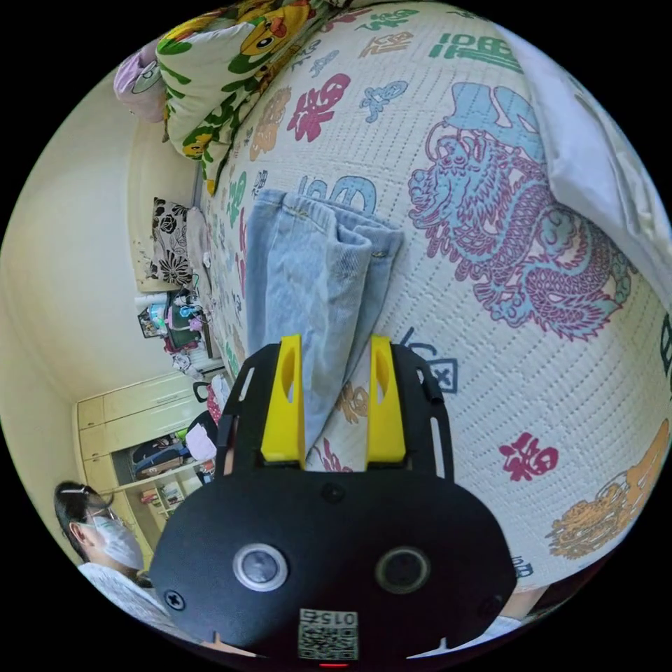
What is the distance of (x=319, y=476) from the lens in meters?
0.048

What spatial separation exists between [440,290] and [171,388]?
3.173 meters

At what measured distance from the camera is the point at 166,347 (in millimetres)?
1624

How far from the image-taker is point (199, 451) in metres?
1.461

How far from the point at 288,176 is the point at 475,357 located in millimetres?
315

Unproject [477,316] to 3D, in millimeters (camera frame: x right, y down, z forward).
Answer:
(93, -15, 107)

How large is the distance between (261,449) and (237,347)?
702 millimetres

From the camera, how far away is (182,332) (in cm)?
157.9

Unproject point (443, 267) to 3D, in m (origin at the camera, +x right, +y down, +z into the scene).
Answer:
(0.074, -0.050, 0.117)

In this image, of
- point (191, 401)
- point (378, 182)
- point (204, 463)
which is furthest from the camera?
point (191, 401)

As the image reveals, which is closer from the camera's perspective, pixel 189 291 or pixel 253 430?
pixel 253 430

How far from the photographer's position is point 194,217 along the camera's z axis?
2.904 ft

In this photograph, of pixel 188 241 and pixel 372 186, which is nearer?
pixel 372 186

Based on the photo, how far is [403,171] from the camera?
0.373 feet

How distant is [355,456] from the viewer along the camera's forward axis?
0.247 metres

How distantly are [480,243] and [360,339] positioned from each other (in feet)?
0.427

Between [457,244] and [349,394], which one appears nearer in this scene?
[457,244]

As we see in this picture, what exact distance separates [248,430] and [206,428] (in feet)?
6.918

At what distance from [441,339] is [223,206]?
749mm

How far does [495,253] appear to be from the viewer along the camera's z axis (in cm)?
8.8

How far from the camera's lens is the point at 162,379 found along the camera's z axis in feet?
7.030

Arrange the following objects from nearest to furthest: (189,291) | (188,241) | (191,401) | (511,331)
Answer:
(511,331) → (188,241) → (189,291) → (191,401)

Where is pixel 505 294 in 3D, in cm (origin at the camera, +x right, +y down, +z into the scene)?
(10.3, -2.8, 9.0)
